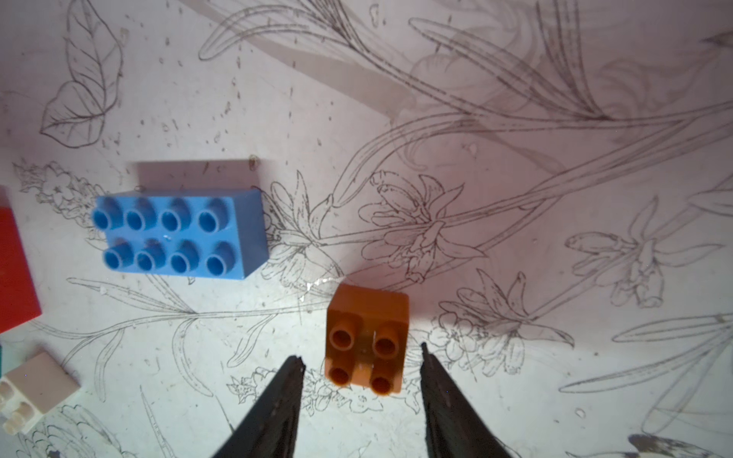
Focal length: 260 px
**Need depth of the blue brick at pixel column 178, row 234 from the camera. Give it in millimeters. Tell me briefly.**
Around 102 mm.

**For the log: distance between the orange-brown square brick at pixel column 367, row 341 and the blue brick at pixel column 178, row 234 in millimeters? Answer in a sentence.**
That's roughly 83 mm.

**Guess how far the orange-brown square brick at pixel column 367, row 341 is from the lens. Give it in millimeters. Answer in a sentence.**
I'd estimate 98 mm.

